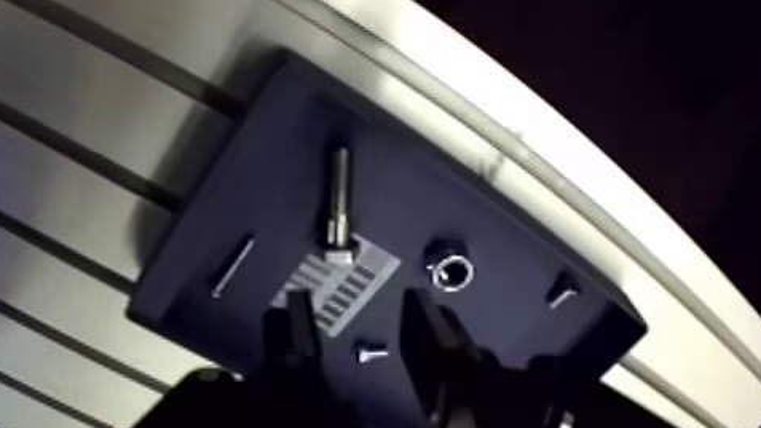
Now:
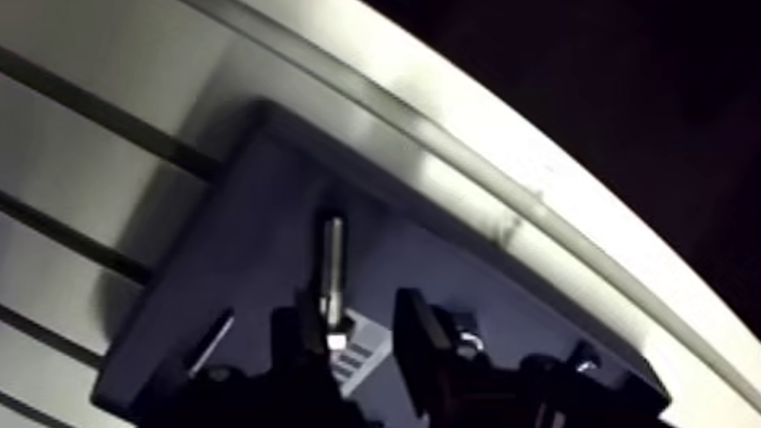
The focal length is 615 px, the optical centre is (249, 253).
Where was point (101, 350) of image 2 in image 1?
[134, 276]
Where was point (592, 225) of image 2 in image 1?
[570, 166]
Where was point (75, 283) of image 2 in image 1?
[113, 213]
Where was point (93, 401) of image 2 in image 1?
[127, 317]
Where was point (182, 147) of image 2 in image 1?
[211, 89]
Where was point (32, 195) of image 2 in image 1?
[79, 132]
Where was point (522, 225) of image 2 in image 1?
[505, 163]
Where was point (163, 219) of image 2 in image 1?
[194, 153]
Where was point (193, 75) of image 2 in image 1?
[223, 28]
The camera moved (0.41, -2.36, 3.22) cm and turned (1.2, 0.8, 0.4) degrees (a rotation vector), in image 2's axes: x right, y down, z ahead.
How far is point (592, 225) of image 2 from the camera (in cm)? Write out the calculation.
Same point in image 1: (570, 166)
Lens distortion: too large to triangulate
Estimated depth: about 20.8 cm
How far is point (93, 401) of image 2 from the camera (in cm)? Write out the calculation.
Same point in image 1: (127, 317)
Lens distortion: too large to triangulate
Estimated depth: about 21.8 cm
